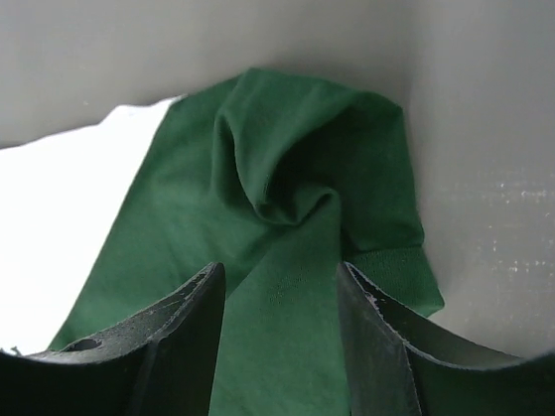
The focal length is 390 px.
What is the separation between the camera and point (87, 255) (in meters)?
0.241

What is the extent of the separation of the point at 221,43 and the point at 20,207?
17.4cm

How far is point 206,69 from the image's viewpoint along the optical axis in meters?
0.189

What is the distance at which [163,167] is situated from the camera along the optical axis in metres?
0.204

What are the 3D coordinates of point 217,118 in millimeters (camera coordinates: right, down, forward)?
(-27, -40, 176)

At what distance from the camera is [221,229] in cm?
19.4

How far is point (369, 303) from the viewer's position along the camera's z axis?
3.94 inches

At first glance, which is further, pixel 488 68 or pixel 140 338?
pixel 488 68

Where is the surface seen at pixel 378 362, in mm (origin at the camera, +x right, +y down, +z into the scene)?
(22, 33, 82)

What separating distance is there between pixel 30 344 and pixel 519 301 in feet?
1.019

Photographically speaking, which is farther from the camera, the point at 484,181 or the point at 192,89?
the point at 192,89

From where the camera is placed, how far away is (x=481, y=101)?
15.0 centimetres

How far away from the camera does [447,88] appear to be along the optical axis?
153 millimetres

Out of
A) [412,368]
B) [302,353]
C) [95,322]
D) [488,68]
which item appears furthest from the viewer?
[95,322]

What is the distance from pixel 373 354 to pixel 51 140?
0.738 ft

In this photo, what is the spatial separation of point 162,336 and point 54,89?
0.201m

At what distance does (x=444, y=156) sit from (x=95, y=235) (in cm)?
19.7

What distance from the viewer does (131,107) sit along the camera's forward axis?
20.8cm

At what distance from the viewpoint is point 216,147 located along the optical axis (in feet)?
0.584

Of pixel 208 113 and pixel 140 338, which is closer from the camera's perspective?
pixel 140 338

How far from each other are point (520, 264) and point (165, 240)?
0.569ft

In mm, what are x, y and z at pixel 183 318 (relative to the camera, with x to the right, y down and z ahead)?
(-22, 26, 90)

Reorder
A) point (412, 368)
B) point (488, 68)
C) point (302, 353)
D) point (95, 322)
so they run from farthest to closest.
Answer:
point (95, 322) > point (302, 353) > point (488, 68) > point (412, 368)
